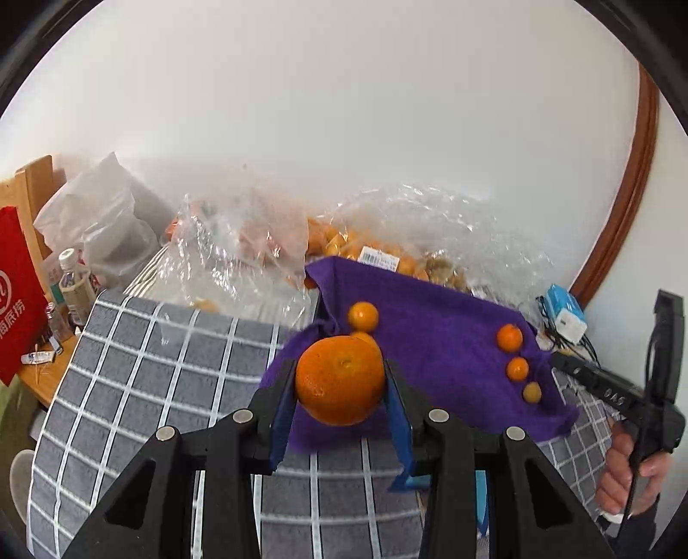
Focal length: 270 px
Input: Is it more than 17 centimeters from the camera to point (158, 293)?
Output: yes
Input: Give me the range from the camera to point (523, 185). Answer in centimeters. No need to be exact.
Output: approx. 40 centimeters
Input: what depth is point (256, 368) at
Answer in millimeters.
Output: approx. 227 millimeters
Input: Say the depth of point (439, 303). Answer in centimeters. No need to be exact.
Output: approx. 35 centimeters
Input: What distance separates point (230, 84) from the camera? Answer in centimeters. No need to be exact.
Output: approx. 29 centimeters
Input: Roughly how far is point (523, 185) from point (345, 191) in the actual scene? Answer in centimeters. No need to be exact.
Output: approx. 36 centimeters
